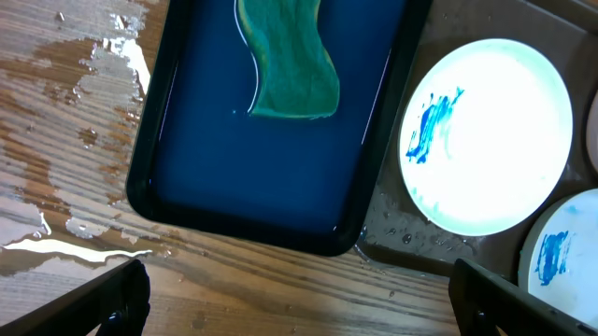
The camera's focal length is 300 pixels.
Operator: The white plate seen at (482, 167): left or right of the hand? Return JSON.
Robot: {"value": "right"}
Operator: What is the distance that the fingertips are from the green sponge, in centimetres? Return JSON.
Robot: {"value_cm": 17.3}
Operator: Tell me the distance between the camera and the white plate seen at (482, 167). In centimetres, please. Return JSON.
Robot: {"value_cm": 30.7}
